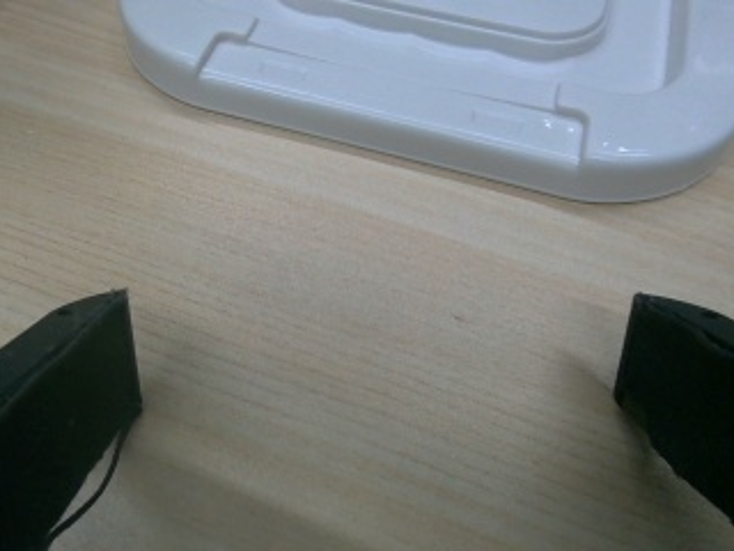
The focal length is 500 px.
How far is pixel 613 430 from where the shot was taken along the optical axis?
0.097 metres

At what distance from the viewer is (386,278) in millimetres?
108

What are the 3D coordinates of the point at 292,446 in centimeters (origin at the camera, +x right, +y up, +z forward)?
(-1.4, -3.2, 9.1)

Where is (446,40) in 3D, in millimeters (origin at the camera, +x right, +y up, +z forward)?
(21, 62, 133)

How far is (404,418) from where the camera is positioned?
95 millimetres

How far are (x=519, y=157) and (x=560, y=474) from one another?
6.7cm

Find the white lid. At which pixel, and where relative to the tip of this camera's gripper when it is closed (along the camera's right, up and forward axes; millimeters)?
[443, 70], offset (19, 59, 17)

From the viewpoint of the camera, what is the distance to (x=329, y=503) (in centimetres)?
8.7

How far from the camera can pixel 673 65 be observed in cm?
13.2

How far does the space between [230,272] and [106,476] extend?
0.046 m

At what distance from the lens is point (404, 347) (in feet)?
0.333

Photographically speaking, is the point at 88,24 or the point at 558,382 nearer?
the point at 558,382

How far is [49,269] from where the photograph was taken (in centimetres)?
10.4

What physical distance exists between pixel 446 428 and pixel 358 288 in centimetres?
3.3

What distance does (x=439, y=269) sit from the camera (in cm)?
11.0

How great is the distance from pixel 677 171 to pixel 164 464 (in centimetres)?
12.5

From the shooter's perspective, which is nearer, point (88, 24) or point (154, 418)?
point (154, 418)

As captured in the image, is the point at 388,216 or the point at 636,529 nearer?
the point at 636,529
